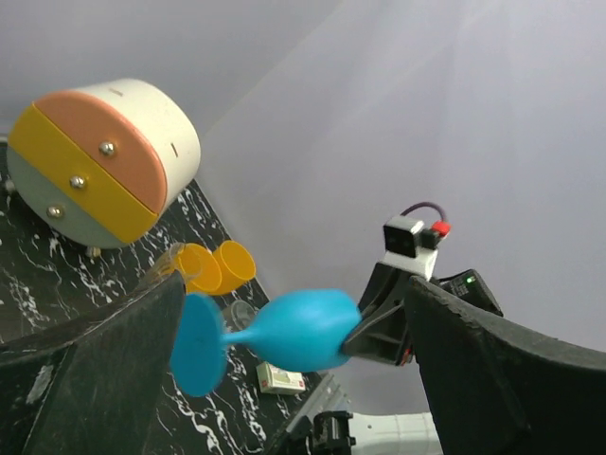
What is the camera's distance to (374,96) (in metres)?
0.843

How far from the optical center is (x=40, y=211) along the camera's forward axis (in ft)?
1.878

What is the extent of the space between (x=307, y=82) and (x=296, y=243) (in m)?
0.405

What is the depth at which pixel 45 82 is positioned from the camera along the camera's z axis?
2.072 ft

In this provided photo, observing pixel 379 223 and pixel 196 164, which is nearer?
pixel 196 164

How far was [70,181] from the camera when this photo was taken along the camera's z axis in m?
0.529

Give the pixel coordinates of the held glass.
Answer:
(298,330)

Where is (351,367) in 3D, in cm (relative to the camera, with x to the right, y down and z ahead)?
(14.5, 35.6, 96.4)

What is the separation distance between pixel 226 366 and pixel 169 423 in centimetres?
17.1

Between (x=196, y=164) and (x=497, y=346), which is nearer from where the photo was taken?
(x=497, y=346)

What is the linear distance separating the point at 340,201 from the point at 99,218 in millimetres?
542

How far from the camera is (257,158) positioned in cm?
100.8

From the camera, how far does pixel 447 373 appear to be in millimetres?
103

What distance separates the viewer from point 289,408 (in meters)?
0.794

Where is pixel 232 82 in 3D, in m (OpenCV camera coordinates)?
(-0.160, -0.371, 0.933)

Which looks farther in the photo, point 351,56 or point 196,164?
point 351,56

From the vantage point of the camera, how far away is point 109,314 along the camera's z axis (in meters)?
0.095
